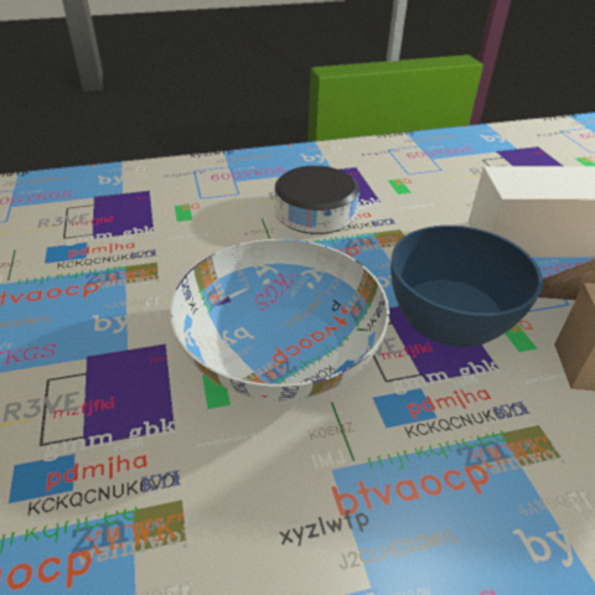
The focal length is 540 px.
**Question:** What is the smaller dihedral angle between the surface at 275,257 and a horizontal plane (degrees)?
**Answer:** 68 deg

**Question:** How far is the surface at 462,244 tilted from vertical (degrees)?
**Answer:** 12 deg

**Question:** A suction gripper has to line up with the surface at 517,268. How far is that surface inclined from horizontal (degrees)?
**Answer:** 79 deg

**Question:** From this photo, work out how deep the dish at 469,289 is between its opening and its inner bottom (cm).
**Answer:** 5 cm

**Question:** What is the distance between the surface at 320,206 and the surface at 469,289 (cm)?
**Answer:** 15 cm

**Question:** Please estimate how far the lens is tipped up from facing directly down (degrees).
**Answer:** 49 deg

